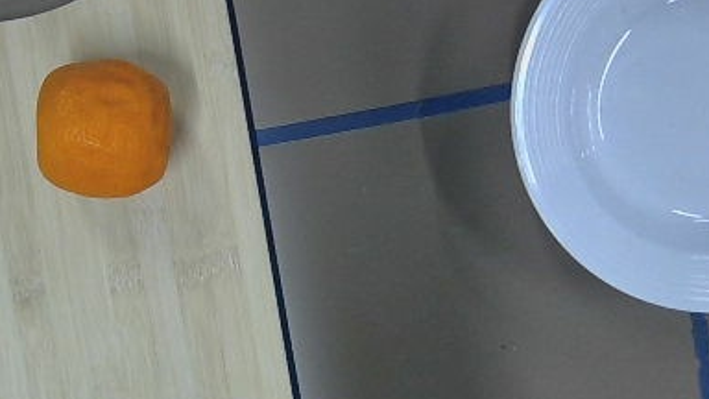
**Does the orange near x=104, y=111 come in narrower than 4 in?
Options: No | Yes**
Yes

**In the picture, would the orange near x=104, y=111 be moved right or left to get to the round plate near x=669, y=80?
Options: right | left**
right

